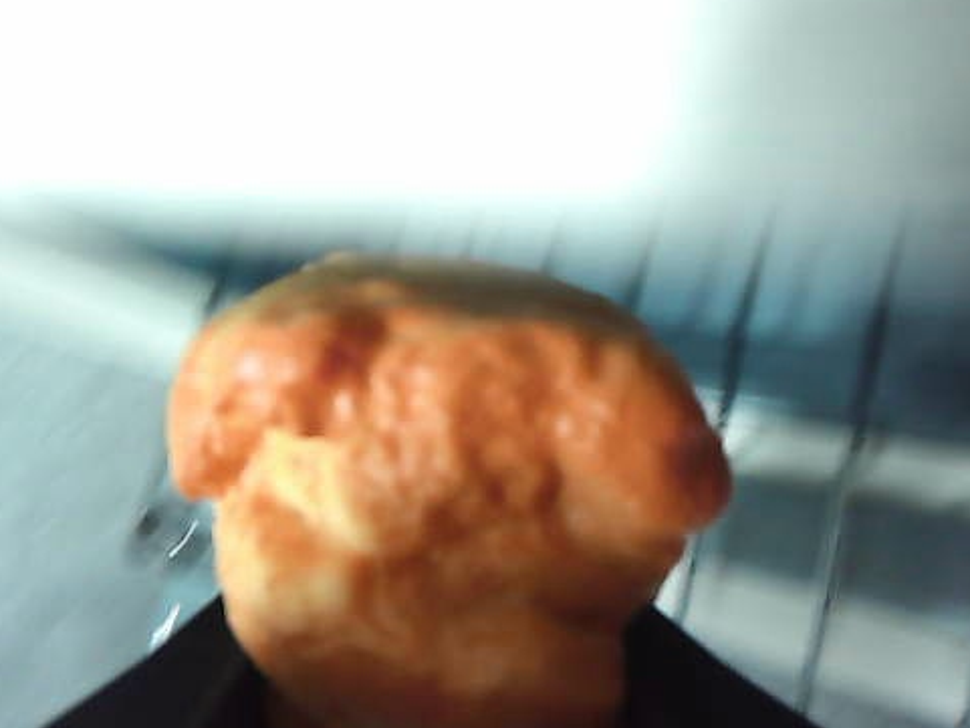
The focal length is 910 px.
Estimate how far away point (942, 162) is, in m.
0.150
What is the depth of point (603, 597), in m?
0.078
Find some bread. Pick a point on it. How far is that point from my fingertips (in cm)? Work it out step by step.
Where the fingertips would meet: pixel (428, 556), depth ≈ 12.3 cm
Bread: pixel (456, 460), depth ≈ 7.3 cm
Forward = object depth − fingertip depth = 7.3 − 12.3 = -5.0 cm
Right of the fingertips ≈ 0.2 cm
Down from the fingertips ≈ -2.0 cm
Distance = √(forward² + right² + down²) = √((-5.0)² + 0.2² + (-2.0)²) = 5.4 cm
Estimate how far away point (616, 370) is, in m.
0.078
